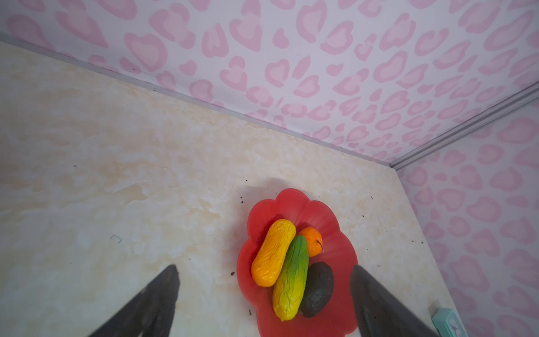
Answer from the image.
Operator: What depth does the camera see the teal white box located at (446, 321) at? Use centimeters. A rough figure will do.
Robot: ~45 cm.
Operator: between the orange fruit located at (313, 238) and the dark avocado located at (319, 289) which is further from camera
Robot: The orange fruit.
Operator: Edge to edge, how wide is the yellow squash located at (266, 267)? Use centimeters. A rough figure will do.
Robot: ~4 cm.
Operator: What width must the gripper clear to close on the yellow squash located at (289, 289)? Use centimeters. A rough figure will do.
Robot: ~4 cm.
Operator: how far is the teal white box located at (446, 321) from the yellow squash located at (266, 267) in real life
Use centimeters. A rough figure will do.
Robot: ~50 cm.
